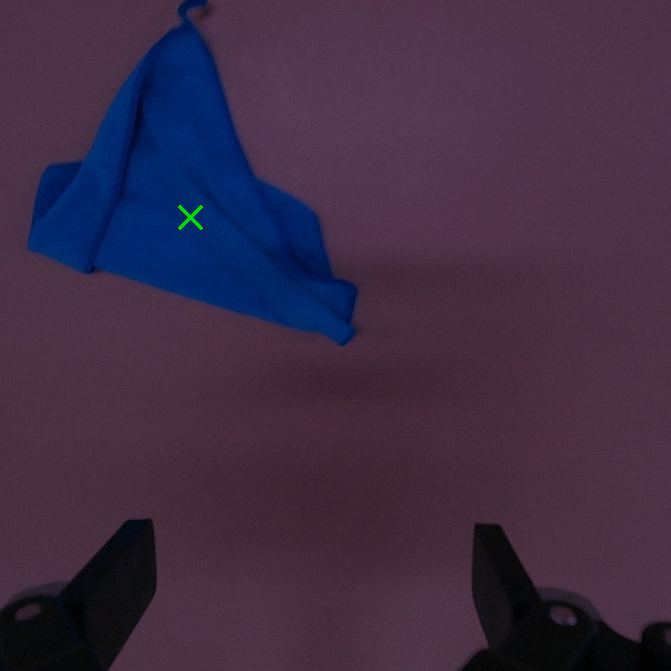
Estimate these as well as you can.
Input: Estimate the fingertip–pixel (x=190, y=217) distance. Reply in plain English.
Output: approx 354 mm
